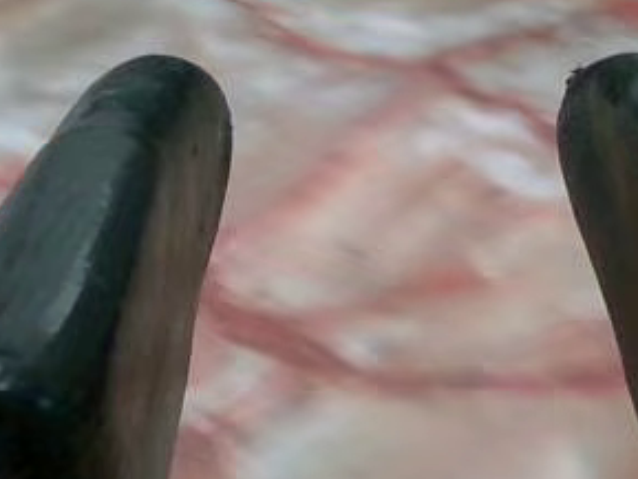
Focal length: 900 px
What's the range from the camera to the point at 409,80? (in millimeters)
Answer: Seen from the camera, the point at 409,80 lies at a depth of 384 millimeters.
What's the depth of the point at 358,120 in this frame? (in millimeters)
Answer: The distance from the camera to the point at 358,120 is 361 millimeters.
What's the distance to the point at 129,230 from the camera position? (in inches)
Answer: The point at 129,230 appears at a camera distance of 2.5 inches.
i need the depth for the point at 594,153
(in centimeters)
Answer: Along the camera's viewing axis, the point at 594,153 is 9.0 centimeters out.
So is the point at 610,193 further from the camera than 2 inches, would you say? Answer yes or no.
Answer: Yes
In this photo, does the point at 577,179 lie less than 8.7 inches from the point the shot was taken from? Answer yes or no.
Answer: Yes
